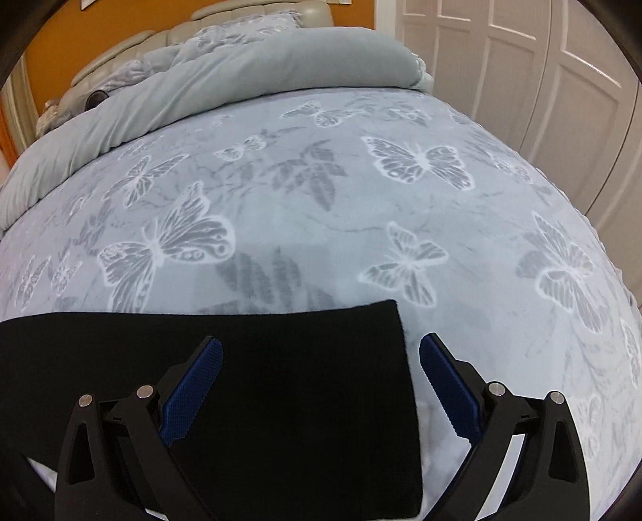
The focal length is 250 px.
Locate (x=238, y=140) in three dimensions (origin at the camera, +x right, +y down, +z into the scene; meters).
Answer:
(-0.117, -0.180, 0.300)

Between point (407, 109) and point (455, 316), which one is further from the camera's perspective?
point (407, 109)

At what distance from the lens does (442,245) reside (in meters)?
0.175

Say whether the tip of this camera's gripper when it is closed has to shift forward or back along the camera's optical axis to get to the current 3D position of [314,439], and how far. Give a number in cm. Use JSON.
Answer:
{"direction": "back", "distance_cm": 2.8}

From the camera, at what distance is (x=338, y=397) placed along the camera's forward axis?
0.113 metres

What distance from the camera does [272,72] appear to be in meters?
0.385

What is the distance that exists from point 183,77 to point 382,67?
17.46 inches

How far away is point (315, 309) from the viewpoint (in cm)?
14.9

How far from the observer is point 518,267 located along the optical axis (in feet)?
0.522

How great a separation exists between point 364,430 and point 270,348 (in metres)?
0.066

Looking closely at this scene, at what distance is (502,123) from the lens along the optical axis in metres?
0.769

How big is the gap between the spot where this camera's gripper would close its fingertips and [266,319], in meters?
0.036

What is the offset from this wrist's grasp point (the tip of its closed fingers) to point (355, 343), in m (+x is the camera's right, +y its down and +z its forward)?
(0.017, 0.003, 0.000)

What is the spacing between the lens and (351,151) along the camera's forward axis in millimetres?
259

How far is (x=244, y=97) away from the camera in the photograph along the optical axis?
0.423 meters

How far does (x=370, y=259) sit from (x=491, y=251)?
106mm

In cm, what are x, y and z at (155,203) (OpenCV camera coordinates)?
(-18.9, -7.6, 23.0)

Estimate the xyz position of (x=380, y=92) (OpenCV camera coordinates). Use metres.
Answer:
(0.126, -0.380, 0.425)

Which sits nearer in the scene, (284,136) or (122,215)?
(122,215)

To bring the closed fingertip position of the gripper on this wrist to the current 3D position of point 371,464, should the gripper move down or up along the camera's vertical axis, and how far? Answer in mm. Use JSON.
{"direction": "down", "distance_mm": 57}

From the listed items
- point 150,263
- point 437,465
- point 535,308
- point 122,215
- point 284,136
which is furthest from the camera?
point 284,136

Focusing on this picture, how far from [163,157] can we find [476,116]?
4.461 feet

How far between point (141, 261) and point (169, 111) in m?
0.442

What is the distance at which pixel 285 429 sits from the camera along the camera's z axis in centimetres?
10.4

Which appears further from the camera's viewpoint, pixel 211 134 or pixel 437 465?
pixel 211 134

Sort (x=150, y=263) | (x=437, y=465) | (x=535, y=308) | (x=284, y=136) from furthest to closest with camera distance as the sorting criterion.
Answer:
(x=284, y=136) > (x=150, y=263) > (x=535, y=308) > (x=437, y=465)

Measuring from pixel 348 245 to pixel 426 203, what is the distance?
3.50 inches
